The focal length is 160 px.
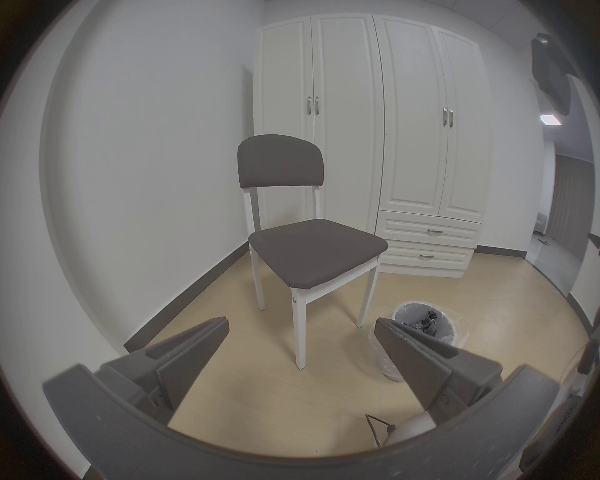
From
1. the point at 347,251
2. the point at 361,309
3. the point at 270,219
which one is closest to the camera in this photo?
the point at 347,251

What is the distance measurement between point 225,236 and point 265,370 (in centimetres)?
86.4

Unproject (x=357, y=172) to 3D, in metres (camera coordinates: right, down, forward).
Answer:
(0.332, -0.394, 0.862)

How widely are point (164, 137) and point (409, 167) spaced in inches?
50.60

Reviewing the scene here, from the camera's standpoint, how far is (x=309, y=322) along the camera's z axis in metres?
0.72

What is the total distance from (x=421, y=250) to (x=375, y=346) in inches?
31.52

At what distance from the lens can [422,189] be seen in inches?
31.00

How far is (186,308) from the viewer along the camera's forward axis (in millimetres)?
750

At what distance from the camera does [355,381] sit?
0.45 metres

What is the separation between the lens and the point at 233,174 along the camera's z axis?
1.08 m

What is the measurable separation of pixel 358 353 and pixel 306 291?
446 millimetres

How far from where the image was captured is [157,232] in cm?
58.9

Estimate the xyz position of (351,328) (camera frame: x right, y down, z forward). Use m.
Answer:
(0.240, 0.402, 0.675)

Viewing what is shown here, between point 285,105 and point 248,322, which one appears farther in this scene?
point 285,105

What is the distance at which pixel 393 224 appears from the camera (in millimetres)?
914

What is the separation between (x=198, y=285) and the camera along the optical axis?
33.33 inches

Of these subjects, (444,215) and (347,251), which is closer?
(347,251)

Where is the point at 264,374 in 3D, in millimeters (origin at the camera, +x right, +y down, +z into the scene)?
(-130, 490, 485)

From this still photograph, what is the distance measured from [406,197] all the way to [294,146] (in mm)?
701

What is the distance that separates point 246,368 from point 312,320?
0.36m

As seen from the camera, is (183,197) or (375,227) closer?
(183,197)

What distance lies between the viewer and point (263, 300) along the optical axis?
77.7 centimetres

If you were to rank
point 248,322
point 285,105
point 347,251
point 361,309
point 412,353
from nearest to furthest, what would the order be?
point 412,353 < point 347,251 < point 361,309 < point 248,322 < point 285,105
